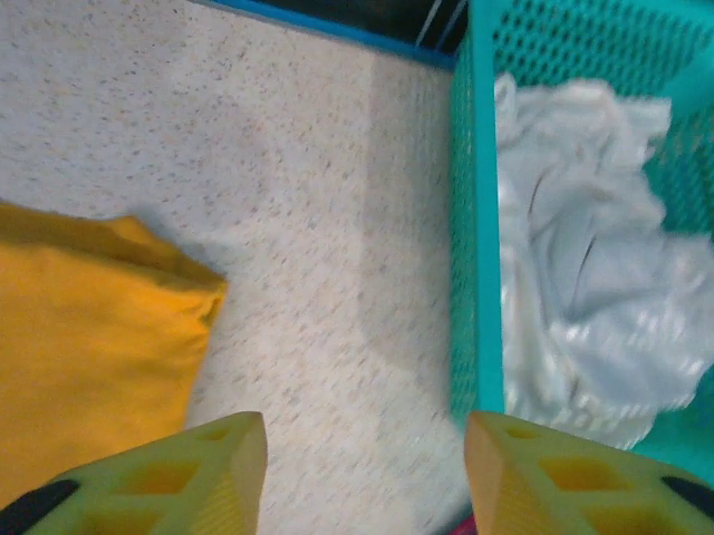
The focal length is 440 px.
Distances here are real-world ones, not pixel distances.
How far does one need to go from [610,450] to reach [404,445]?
226mm

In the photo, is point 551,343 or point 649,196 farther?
point 649,196

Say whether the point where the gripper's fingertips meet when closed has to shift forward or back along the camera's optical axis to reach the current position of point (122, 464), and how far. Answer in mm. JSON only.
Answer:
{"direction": "back", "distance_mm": 24}

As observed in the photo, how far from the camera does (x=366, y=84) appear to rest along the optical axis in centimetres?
34.6

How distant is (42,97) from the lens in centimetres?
27.8

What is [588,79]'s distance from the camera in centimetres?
35.9

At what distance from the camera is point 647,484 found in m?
0.06

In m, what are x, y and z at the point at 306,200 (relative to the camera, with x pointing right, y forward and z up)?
(-0.037, 0.307, 0.051)

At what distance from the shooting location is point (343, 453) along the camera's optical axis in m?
0.27

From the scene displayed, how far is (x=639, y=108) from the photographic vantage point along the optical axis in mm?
369

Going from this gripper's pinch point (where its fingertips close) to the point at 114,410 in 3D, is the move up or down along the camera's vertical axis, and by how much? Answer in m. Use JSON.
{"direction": "down", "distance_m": 0.042}

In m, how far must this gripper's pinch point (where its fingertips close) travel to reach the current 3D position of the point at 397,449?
0.20

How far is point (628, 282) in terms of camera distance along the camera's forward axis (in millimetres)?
299

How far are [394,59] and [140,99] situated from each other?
199mm

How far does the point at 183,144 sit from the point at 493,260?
0.22 m

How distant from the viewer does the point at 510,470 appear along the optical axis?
0.07m

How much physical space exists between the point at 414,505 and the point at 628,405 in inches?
5.92

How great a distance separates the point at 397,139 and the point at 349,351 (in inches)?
6.61

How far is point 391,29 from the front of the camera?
0.37 meters

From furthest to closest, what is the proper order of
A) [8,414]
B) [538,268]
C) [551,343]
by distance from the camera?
1. [538,268]
2. [551,343]
3. [8,414]

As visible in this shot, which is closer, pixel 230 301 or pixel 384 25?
pixel 230 301

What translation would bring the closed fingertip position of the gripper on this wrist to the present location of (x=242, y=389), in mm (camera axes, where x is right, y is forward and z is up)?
(-72, 171, -37)

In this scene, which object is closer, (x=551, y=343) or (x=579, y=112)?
(x=551, y=343)

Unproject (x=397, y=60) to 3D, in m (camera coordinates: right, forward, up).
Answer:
(0.032, 0.360, 0.175)

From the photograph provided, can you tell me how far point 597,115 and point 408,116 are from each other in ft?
0.51

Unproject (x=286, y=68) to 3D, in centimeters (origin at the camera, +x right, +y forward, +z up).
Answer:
(-5.5, 33.1, 15.5)

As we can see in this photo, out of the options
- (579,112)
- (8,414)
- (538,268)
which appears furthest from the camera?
(579,112)
